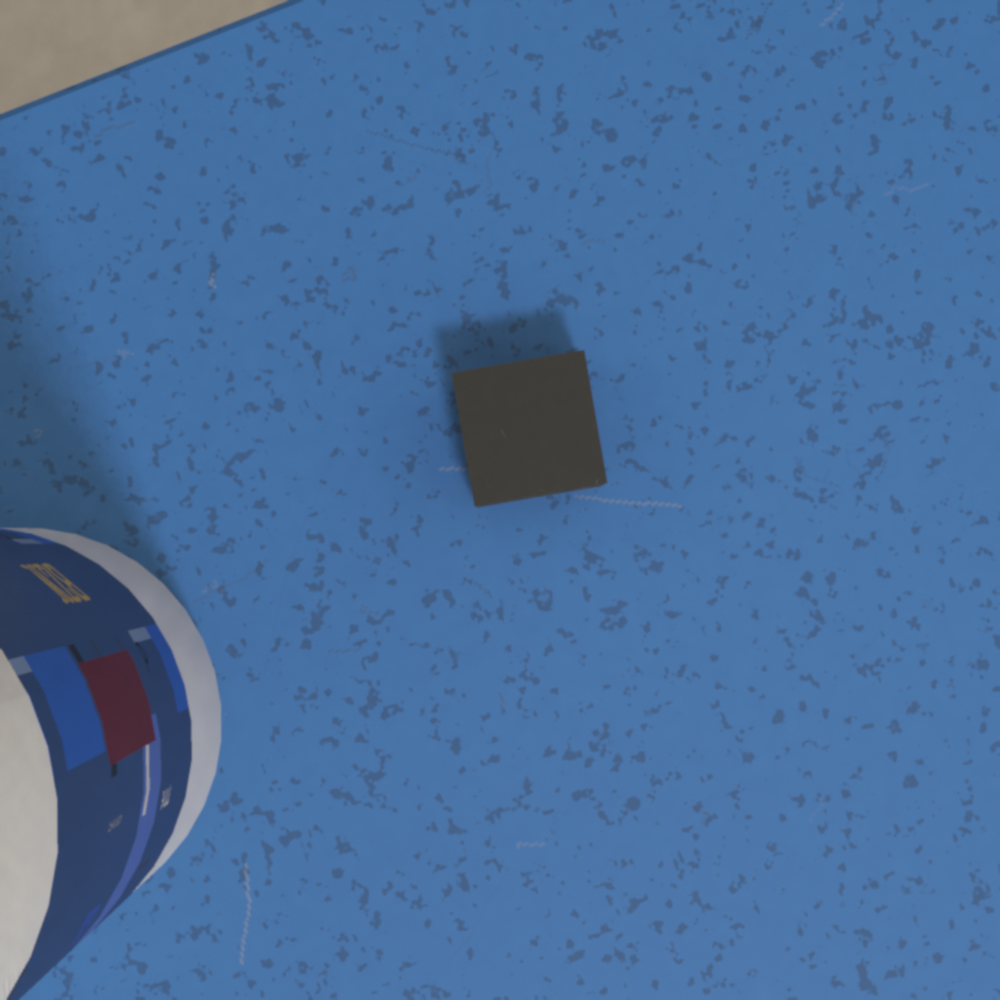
Point [51, 756] vs the cube at pixel [529, 428]: is the first one nearer the camera? Reply YES or NO.
YES
Please give distance of point [51, 756] from the cube at pixel [529, 428]. (Unit: millimetres) Tell me briefly.
Around 154 millimetres.
Point [79, 933] is it farther from camera than point [202, 986]? Reply YES or NO.
NO
How far is point [174, 668] from where the picture was taken (millimetres)? Answer in a sentence.
Point [174, 668] sits about 386 millimetres away.
How far apart are point [202, 986] and point [115, 575] in real space, point to point (millimetres)? Tell me briefly.
Somewhere around 100 millimetres.
Estimate how far point [23, 639] lies from point [550, 469] in the physical scene. (Unit: millimetres) Answer in a sentence.
It comes to 142 millimetres.
What distance separates point [115, 575] from the camera (millimetres)? Answer in a sentence.
Its depth is about 394 millimetres.
How far away does point [550, 469] sit from the point where this was shot (millimetres)? Tell me briefly.
402 millimetres, roughly.
